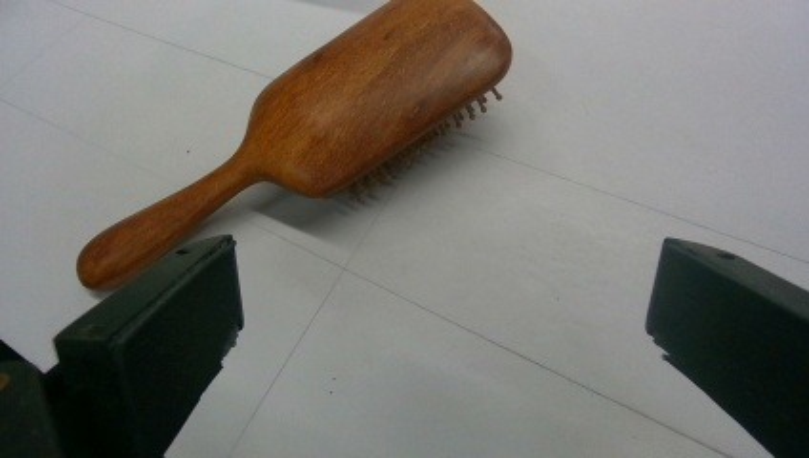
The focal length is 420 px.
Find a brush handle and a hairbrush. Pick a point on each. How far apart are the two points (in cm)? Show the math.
Brush handle: at (130, 245), depth ≈ 19.9 cm
Hairbrush: at (394, 81), depth ≈ 19.0 cm
Gap in the image plane ≈ 14.8 cm
Depth gap = 19.9 − 19.0 = 0.9 cm
Distance = √(gap in the image plane² + depth gap²) = √(14.8² + 0.9²) = 14.8 cm
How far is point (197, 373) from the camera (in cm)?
7.5
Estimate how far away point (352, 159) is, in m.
0.186
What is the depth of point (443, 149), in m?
0.231
